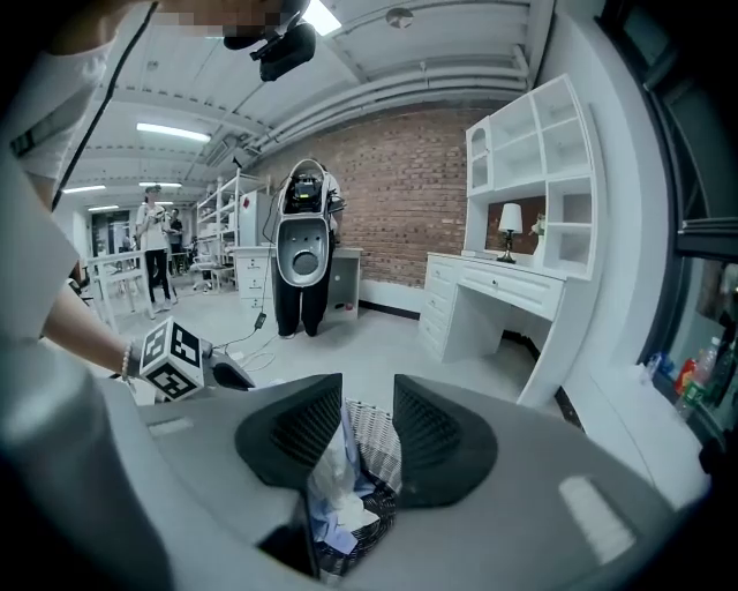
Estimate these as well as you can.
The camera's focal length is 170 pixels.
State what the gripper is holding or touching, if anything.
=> The gripper doesn't appear to be holding anything, as its jaws are open with a gap between them.
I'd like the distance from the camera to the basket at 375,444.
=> 0.35 m
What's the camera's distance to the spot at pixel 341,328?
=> 1.56 m
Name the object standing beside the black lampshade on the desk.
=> The lampshade is white, not black.
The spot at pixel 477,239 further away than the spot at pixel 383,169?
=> no
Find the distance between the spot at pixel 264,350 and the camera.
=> 1.13 m
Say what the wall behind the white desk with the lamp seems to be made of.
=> Brick
